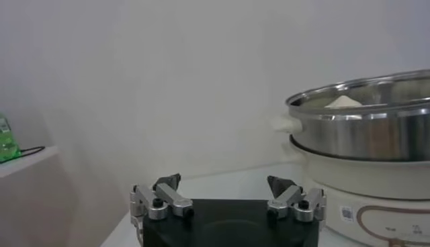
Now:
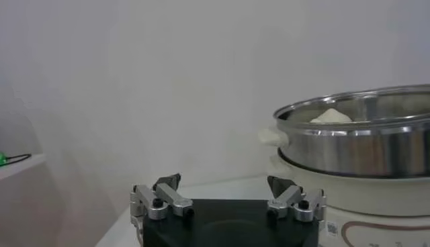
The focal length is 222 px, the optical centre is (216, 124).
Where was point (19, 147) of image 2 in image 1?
[35, 141]
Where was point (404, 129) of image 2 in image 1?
[422, 111]
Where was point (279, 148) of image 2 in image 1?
[291, 135]
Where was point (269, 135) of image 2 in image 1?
[282, 122]
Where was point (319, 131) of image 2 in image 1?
[333, 116]
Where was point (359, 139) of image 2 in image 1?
[374, 123]
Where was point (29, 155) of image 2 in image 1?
[43, 147]
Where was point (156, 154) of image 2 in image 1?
[167, 145]
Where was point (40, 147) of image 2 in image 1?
[54, 140]
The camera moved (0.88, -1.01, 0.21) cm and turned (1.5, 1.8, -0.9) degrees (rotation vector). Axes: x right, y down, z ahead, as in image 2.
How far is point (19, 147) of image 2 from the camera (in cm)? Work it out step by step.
In image 1: (35, 141)
Lens distortion: small
With the camera's turn undone = (35, 141) rotated by (-1.5, -1.8, 0.9) degrees = (22, 144)
Parallax in x = 22 - 19 = 3 px, too small to triangulate
Depth by eye ≈ 74.6 cm
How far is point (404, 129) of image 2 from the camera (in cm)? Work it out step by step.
In image 1: (422, 111)
Lens distortion: small
With the camera's turn undone = (422, 111) rotated by (-1.5, -1.8, 0.9) degrees = (409, 120)
Parallax in y = 120 - 129 = -9 px, too small to triangulate
Depth by eye ≈ 24.3 cm
